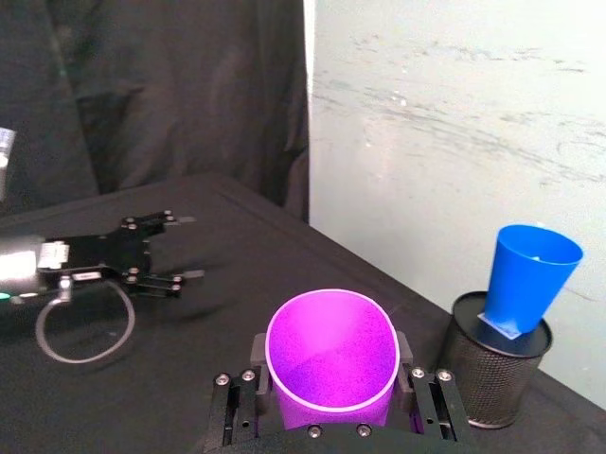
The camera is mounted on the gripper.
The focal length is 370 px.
[request] Please tell me the depth of the blue cup at (525, 278) as seen from the camera. (Unit: centimeters) Round it. Number only.
[reply] 30
[request] Please tell me the depth of the spot at (274, 92) as seen from the camera. (Unit: centimeters) Round it. Number only.
[reply] 91
[request] Please tell me the depth of the spot at (348, 237) as seen from the camera. (Unit: centimeters) Round it. Number only.
[reply] 104
[request] Please tell me the depth of the spot at (294, 21) as seen from the camera. (Unit: centimeters) Round it. Number only.
[reply] 87
[request] Please tell me the depth of the spot at (514, 95) as seen from the camera. (Unit: centimeters) Round it. Number only.
[reply] 59
[request] Please tell me the depth of the spot at (324, 394) as seen from the camera. (Unit: centimeters) Round it. Number only.
[reply] 18
